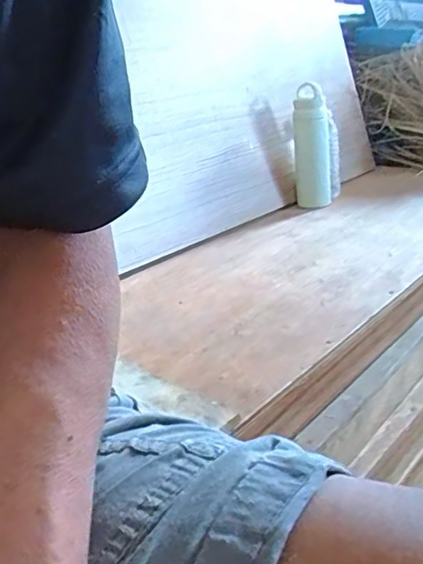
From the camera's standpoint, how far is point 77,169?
0.218 meters

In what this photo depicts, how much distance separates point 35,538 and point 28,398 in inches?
1.90

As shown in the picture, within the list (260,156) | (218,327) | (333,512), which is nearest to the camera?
(333,512)

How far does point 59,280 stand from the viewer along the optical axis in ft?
0.747

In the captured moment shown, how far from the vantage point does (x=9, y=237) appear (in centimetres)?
23.2

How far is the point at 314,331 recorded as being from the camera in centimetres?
62.6

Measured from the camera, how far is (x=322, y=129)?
3.556 ft

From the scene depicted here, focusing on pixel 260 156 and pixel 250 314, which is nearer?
pixel 250 314

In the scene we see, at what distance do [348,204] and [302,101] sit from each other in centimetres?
23.2

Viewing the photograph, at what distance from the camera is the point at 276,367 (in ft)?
1.862

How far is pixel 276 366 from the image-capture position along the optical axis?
1.869 ft

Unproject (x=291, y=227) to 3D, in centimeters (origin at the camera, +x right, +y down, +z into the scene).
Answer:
(14.8, -10.2, 101.8)

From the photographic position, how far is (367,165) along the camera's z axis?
1.428 m

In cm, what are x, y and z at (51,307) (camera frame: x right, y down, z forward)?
(-6.6, 1.1, 22.3)

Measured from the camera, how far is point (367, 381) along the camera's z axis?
64.8cm

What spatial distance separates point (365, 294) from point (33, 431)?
1.885 feet

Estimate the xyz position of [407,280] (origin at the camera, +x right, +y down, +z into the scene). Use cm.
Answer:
(25.9, -0.3, 74.0)

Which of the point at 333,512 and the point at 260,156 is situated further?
the point at 260,156

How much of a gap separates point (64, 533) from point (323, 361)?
1.421 ft

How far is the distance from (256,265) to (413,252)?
0.231 metres

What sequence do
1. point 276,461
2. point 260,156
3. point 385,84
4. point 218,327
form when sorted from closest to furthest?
point 276,461 → point 218,327 → point 260,156 → point 385,84

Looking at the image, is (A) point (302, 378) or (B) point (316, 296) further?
(B) point (316, 296)

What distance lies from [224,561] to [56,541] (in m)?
0.059
